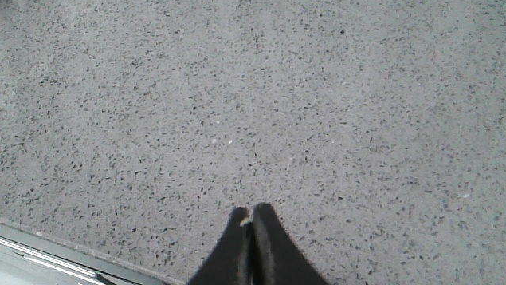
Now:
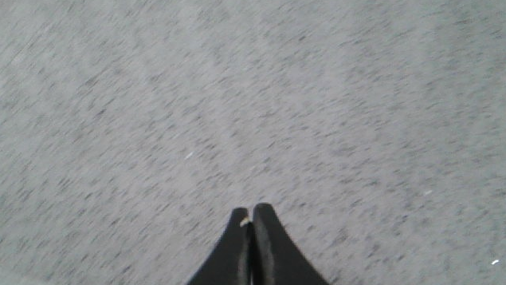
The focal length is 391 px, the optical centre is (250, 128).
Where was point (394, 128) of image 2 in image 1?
[433, 127]
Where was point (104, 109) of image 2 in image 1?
[149, 92]
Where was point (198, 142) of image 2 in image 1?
[239, 129]
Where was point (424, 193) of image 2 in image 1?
[460, 193]
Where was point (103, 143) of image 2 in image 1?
[148, 124]
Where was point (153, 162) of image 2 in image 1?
[196, 146]
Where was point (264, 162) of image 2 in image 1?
[303, 154]
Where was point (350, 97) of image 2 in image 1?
[389, 94]
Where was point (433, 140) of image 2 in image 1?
[471, 142]
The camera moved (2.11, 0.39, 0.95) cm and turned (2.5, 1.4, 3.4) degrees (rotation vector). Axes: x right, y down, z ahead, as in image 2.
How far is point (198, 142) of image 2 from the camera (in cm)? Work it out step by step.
Same point in image 1: (239, 129)
Lens distortion: small
Corrected for the turn = (239, 129) rotated by (-2.5, -1.4, -3.4) degrees = (230, 147)
Disparity in x = 230 − 198 = 32 px
Pixels from centre = 230 − 250 = -20 px
Depth = (focal length × move right − pixels from centre × move ahead) / disparity = (391 × 2.11 − (-20) × 0.95) / 32 = (825.01 − (-19)) / 32 = 844.01 / 32 = 26.4 cm
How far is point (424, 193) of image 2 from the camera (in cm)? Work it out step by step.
Same point in image 1: (460, 193)
Lens distortion: small
Corrected for the turn = (460, 193) rotated by (-2.5, -1.4, -3.4) degrees = (453, 197)
Disparity in x = 453 − 424 = 29 px
Pixels from centre = 453 − 250 = 203 px
Depth = (focal length × move right − pixels from centre × move ahead) / disparity = (391 × 2.11 − 203 × 0.95) / 29 = (825.01 − 192.85) / 29 = 632.16 / 29 = 21.8 cm
